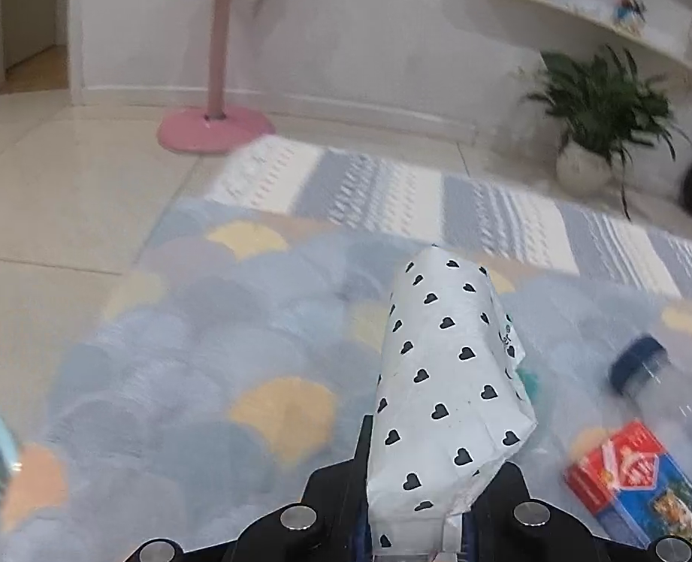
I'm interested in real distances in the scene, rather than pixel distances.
The spot at (557,101) and the spot at (642,206) are 22.7 in apart.
The camera is separated from the spot at (78,505) by 6.3 in.
The nearer to the camera, of the spot at (557,101) and the spot at (358,255), is the spot at (358,255).
Going straight from the spot at (463,348) to the spot at (396,480) covers 1.4 in.
Looking through the camera, the spot at (527,58) is about 53.6 in away.
The spot at (463,348) is at a depth of 4.1 in.
Relative to the spot at (396,480), the spot at (642,206) is further back by 55.1 in.
The spot at (527,58) lies at a distance from the spot at (78,505) of about 64.6 in.
